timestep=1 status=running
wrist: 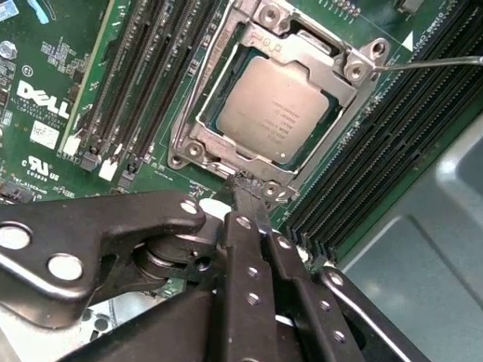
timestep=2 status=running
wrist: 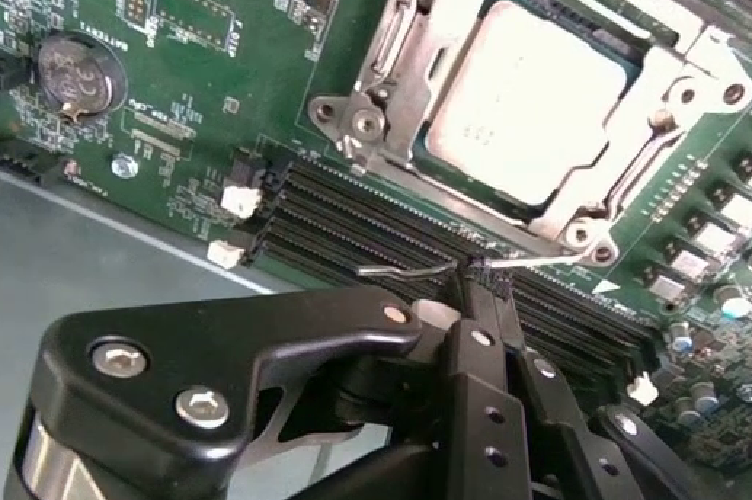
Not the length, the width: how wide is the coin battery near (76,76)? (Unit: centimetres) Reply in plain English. I'd estimate 2.5 centimeters.
